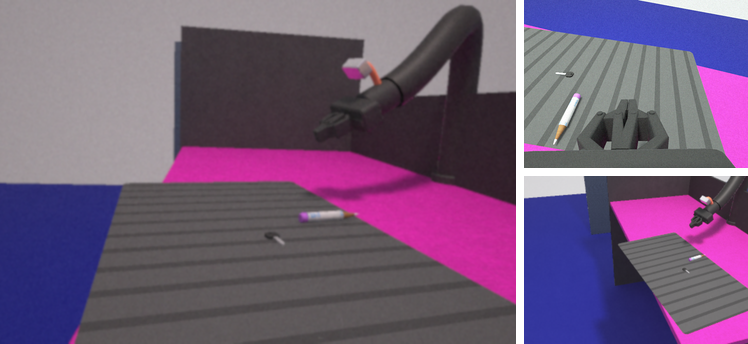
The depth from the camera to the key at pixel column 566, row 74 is 31.3cm.
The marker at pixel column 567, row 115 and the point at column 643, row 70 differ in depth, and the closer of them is the marker at pixel column 567, row 115.
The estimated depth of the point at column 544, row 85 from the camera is 29.0cm.
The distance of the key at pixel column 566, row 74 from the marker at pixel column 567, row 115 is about 13.0cm.
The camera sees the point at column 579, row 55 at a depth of 37.6cm.
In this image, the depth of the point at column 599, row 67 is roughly 34.6cm.
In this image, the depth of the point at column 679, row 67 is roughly 37.8cm.
